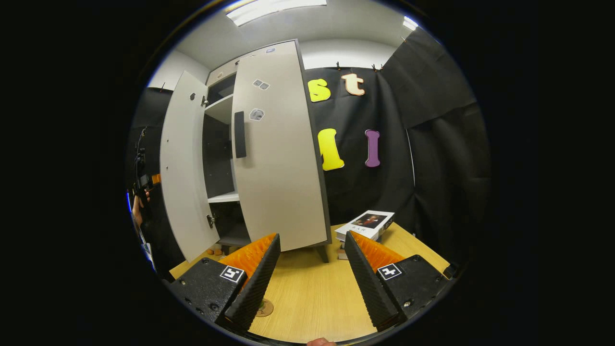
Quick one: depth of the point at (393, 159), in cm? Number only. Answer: 85.6
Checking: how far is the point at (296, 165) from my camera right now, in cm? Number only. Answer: 37.2
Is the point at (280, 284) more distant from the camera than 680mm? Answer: no
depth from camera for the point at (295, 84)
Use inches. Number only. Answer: 13.6
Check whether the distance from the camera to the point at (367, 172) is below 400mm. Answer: no
